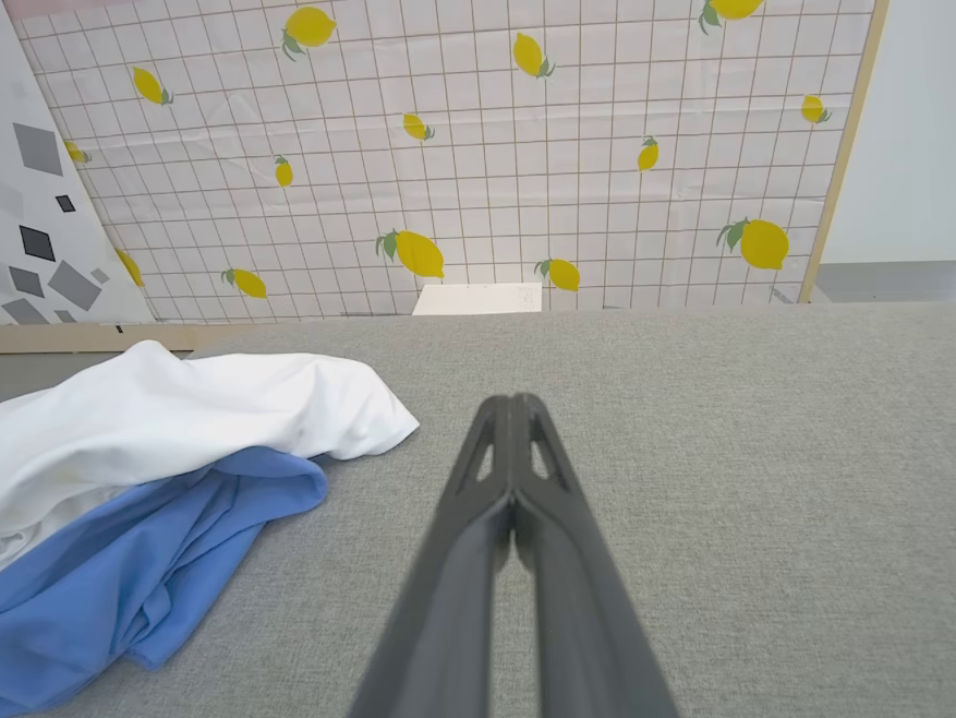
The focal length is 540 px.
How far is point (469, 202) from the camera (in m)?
0.868
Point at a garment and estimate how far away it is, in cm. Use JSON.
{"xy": [107, 596], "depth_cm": 20.8}
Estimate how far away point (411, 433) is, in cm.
32.8
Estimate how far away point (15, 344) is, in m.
1.127
